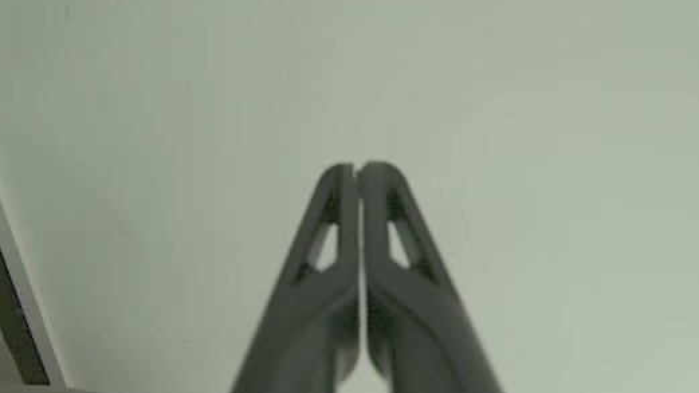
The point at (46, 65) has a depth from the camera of 68.2 centimeters.
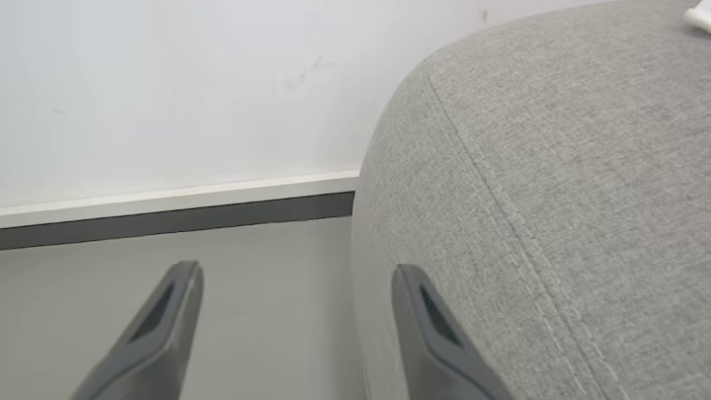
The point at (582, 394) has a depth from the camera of 13.3 centimeters.
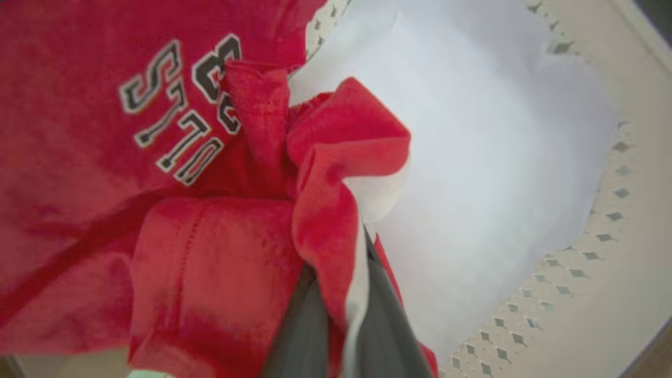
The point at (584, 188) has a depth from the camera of 14.6 centimeters.
